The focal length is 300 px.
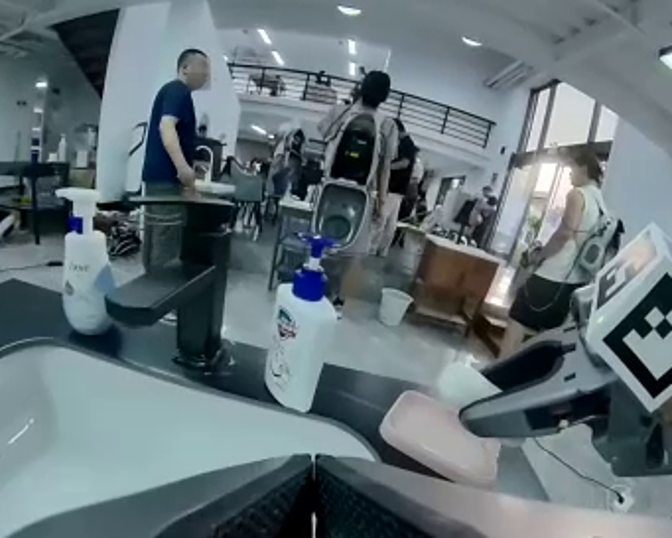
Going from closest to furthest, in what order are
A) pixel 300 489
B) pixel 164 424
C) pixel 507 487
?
1. pixel 300 489
2. pixel 507 487
3. pixel 164 424

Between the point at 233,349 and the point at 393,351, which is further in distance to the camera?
the point at 393,351

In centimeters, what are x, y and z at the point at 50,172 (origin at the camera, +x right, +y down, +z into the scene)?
(-302.5, -116.4, 238.6)

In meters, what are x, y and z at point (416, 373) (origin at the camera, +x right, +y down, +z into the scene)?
(0.532, 0.666, 1.829)

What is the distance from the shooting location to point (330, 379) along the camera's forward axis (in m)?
0.341

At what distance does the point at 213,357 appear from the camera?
1.032 feet

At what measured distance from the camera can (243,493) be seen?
66mm

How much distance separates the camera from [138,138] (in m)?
2.921

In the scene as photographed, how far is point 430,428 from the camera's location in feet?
0.902

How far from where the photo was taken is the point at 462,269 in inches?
99.98

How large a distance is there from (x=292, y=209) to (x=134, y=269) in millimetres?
1501

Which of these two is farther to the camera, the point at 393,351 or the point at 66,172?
the point at 66,172

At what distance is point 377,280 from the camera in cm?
296.7

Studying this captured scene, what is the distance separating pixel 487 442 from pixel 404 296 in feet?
7.288

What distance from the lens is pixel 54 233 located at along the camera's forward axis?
105.64 inches

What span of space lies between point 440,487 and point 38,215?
13.607 ft

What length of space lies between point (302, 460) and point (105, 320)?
13.30 inches

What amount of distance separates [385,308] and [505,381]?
2.220m

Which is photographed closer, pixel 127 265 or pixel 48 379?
pixel 48 379

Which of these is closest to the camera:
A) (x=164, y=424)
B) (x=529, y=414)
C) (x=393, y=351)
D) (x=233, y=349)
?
(x=529, y=414)

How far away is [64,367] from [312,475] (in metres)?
0.367

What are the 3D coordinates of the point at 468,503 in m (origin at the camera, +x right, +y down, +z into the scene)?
(0.038, 0.062, 0.063)

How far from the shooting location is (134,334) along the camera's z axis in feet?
1.054
